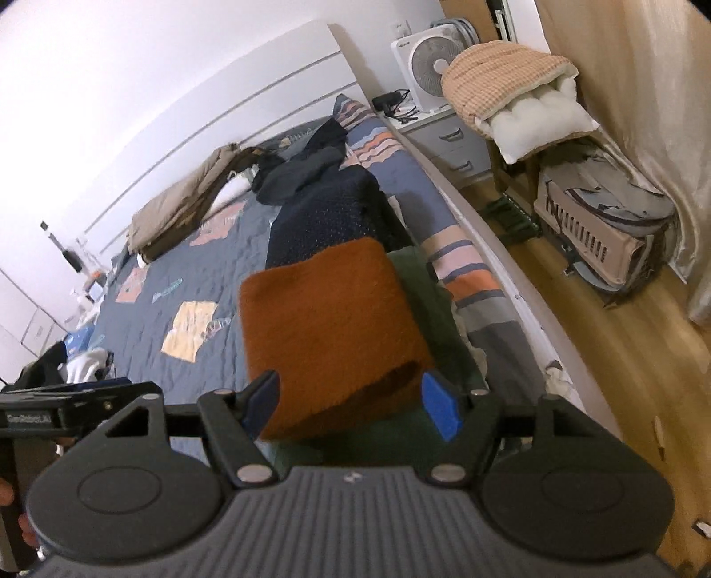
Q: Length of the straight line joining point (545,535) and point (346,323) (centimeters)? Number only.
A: 25.7
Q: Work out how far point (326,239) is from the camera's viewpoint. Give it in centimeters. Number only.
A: 45.3
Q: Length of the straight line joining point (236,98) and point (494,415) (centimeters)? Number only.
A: 150.4
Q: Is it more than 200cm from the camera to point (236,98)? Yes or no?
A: no
